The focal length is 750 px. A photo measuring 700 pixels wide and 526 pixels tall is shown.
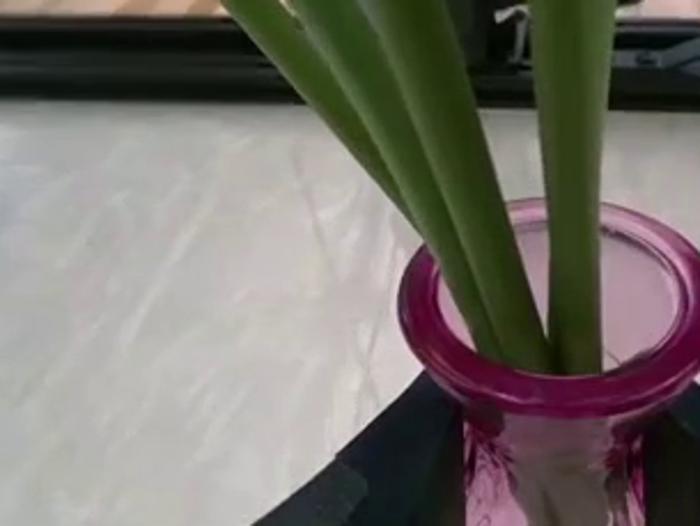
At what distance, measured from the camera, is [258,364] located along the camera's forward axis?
254 millimetres

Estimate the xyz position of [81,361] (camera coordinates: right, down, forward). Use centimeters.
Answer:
(-8.8, 3.3, 26.8)

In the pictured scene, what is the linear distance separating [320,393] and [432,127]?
17.7 centimetres

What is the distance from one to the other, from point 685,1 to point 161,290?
0.34m

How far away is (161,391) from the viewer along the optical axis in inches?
9.89

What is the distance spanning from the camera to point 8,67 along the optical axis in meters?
0.43

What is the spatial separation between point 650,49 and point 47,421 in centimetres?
31.1

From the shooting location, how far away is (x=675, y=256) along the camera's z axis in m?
0.09

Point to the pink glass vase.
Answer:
(551, 462)

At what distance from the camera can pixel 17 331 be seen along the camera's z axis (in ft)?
0.93

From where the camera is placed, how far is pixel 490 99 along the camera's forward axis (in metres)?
0.36

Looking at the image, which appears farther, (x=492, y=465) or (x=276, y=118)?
(x=276, y=118)

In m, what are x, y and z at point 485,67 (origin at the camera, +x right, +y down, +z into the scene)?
(0.066, -0.094, 0.354)

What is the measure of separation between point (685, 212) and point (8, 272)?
0.27 meters

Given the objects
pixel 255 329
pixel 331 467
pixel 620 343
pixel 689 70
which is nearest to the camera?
pixel 331 467

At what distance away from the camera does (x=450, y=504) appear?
6.6 cm

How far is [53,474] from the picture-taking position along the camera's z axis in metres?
0.23

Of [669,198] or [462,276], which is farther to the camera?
[669,198]
